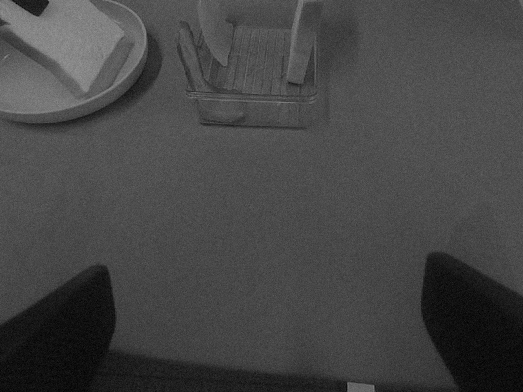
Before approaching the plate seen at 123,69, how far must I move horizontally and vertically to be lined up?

left by 155 mm and up by 23 mm

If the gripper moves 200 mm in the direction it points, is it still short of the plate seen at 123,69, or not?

yes

